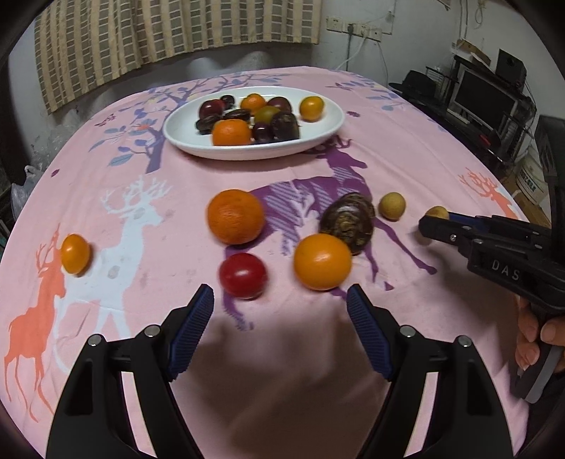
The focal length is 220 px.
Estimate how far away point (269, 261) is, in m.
0.160
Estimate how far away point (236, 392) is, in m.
0.102
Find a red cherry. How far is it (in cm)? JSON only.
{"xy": [242, 273], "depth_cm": 13.0}
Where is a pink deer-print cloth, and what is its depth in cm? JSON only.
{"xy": [279, 378], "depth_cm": 10.9}
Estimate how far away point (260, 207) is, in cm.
16.1
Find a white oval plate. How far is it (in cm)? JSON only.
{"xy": [179, 129], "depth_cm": 26.6}
